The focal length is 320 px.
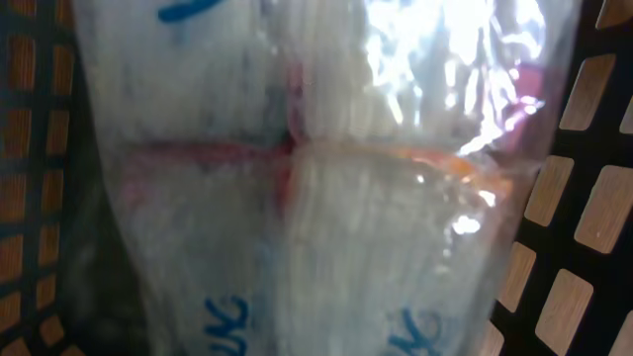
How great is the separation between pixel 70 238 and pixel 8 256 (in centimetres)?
3.6

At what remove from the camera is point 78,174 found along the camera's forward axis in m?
0.202

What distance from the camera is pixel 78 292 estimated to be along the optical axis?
0.715 ft

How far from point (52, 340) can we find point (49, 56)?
0.587ft

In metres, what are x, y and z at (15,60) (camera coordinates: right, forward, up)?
(-0.148, 0.155, 0.058)

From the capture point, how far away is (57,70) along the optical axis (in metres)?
0.176

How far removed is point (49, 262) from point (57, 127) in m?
0.086

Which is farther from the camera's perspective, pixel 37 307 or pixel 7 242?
pixel 37 307

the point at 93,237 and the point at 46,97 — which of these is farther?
the point at 93,237

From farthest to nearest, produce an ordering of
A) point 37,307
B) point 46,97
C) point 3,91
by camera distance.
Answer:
1. point 37,307
2. point 46,97
3. point 3,91

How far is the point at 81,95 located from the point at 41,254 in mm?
100

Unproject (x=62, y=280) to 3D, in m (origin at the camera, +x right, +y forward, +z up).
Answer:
(-0.170, 0.212, -0.067)

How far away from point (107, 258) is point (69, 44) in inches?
5.39

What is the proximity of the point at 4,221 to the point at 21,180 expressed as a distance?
2.2 centimetres

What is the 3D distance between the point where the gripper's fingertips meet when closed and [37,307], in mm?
208

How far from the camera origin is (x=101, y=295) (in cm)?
22.3

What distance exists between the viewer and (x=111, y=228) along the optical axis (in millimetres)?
218

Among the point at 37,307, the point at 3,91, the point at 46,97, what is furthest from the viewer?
the point at 37,307

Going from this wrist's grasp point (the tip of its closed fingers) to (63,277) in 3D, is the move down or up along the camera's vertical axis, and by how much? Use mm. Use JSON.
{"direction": "down", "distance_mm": 31}

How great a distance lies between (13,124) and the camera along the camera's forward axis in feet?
0.527

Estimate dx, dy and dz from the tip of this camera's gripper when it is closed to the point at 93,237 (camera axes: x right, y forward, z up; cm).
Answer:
(-15.2, 12.1, -0.6)

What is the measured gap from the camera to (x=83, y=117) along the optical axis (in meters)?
0.196

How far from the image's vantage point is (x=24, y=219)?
17.8 cm

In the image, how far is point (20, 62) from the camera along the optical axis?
0.157m

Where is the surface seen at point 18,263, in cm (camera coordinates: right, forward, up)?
(-17.0, 18.0, -4.7)

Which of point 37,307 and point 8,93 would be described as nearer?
point 8,93
